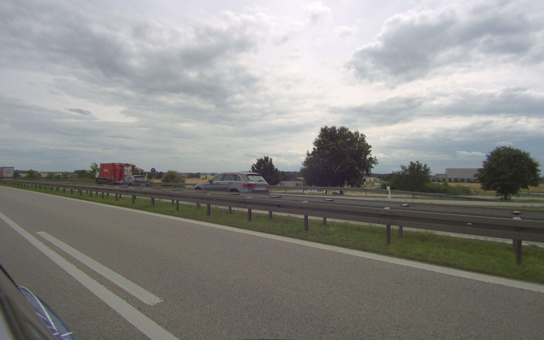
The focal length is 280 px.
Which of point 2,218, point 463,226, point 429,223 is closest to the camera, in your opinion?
point 463,226

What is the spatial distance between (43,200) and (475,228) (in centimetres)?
2119

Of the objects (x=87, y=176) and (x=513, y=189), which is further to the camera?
(x=87, y=176)

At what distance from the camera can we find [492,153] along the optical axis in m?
40.5

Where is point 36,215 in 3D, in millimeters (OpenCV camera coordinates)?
(-8565, 1663, 10472)

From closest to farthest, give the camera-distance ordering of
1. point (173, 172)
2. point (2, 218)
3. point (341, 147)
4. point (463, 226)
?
point (463, 226)
point (2, 218)
point (341, 147)
point (173, 172)

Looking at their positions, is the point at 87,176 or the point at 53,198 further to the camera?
the point at 87,176

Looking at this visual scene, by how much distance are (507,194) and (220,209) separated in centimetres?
4553

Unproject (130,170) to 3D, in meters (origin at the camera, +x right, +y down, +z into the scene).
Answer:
(-20.16, 0.22, 41.56)

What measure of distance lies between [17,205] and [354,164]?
3331 cm

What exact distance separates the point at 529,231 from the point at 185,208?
10.7m

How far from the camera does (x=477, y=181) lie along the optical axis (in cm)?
4074

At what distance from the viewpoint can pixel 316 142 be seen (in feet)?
134

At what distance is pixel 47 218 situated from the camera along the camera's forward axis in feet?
31.9

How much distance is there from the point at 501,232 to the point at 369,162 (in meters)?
38.0

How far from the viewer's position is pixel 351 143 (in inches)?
1616

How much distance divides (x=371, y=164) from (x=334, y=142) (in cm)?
593

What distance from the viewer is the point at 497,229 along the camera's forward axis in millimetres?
4297

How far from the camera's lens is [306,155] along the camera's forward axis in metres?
42.8

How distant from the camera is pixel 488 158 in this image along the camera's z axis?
4188cm

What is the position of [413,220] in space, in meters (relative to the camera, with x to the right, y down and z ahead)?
(2.64, 0.91, 5.12)

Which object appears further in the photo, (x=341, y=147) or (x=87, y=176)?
(x=87, y=176)

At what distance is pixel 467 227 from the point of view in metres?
4.54
